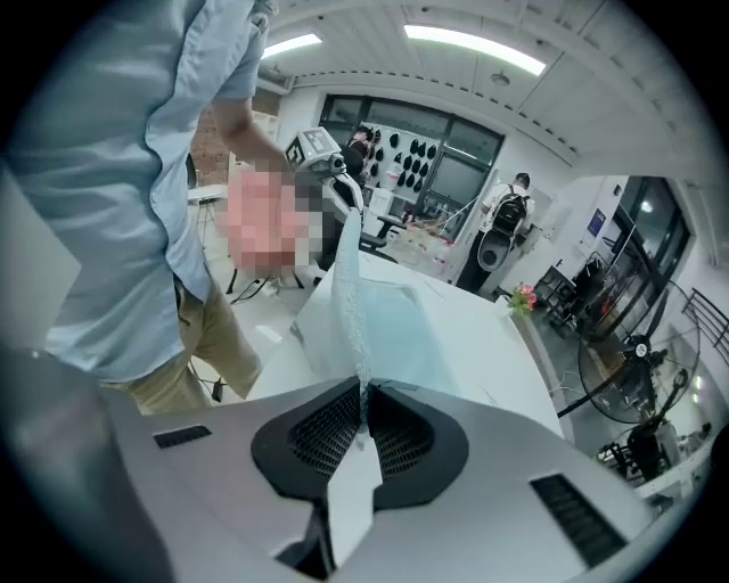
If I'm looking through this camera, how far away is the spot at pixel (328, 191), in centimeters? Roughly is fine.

27 centimeters.

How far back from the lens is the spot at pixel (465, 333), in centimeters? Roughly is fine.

41 centimeters.

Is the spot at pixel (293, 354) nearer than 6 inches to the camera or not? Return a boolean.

False

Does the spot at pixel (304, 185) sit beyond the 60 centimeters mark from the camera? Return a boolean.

False

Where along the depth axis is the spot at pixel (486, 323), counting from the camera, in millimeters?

482 millimeters.

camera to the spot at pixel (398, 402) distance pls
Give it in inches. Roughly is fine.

3 inches.

